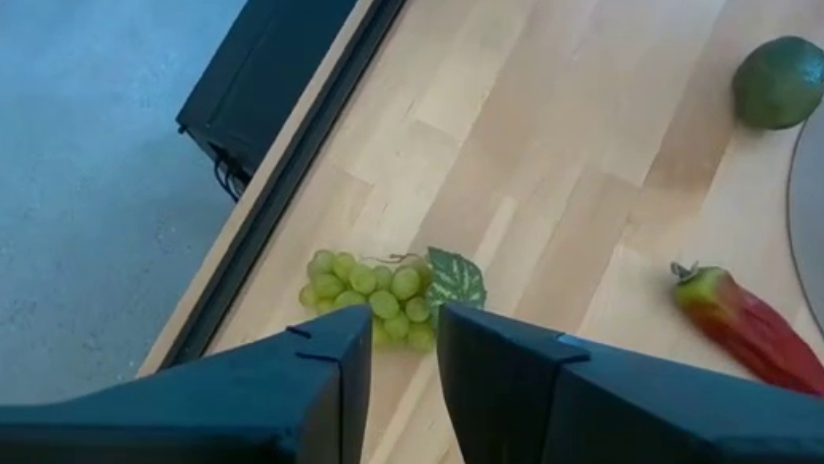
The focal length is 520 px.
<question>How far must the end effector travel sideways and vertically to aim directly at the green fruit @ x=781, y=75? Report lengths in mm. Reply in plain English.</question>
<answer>Pointing the fingers straight at the green fruit @ x=781, y=75 calls for a shift of 304 millimeters right and 40 millimeters up.</answer>
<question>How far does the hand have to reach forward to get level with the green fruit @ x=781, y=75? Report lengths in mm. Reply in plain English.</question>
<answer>The fingertips would draw level with the green fruit @ x=781, y=75 after a forward move of 305 millimeters.</answer>
